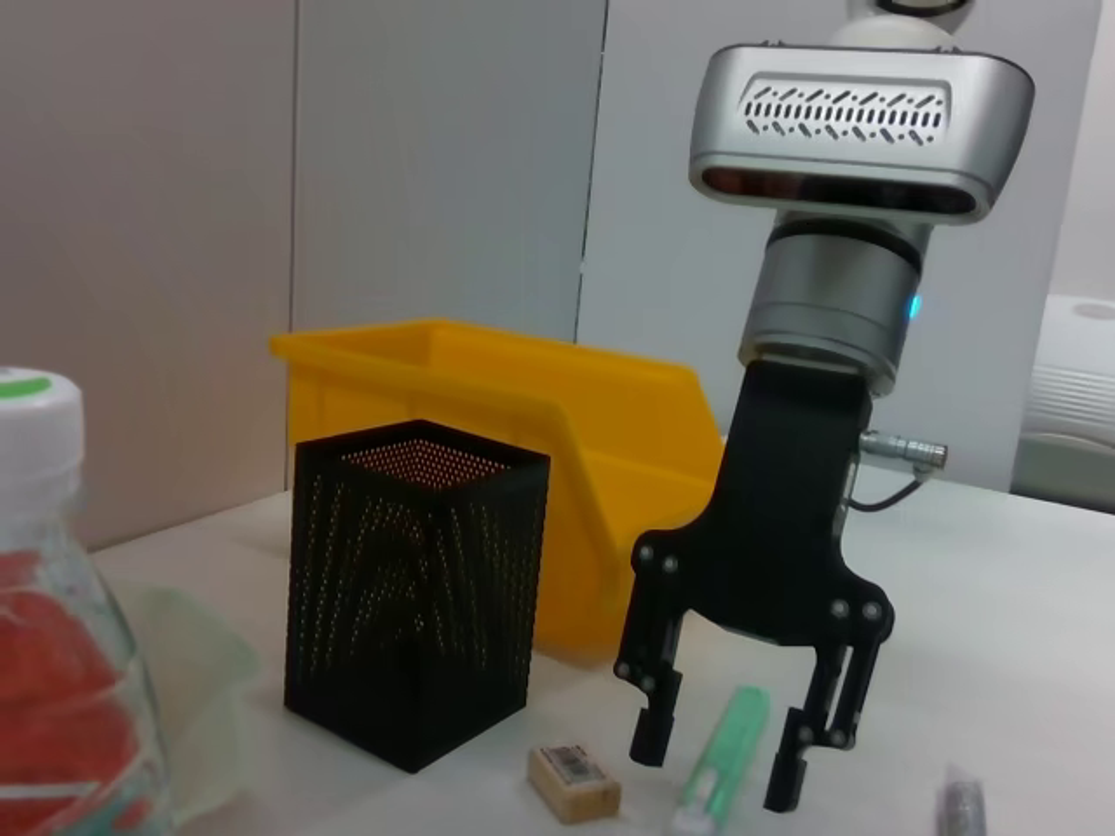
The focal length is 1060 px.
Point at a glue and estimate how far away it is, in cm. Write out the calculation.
Pixel: (732, 734)
Opposite edges: (700, 755), (744, 772)
Size in the image = sqrt((744 - 700)^2 + (772 - 755)^2) = 47 px
Physical size ≈ 1.7 cm
Distance from the camera = focal length * physical size / size in the image = 1060 * 1.7 / 47 = 38.3 cm
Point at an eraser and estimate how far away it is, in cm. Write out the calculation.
Pixel: (575, 777)
Opposite edges: (532, 784), (619, 784)
Size in the image = 619 - 532 = 87 px
Physical size ≈ 3.3 cm
Distance from the camera = focal length * physical size / size in the image = 1060 * 3.3 / 87 = 40.2 cm
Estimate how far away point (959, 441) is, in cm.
90.5
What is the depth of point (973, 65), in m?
0.293
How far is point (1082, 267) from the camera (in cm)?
265.9
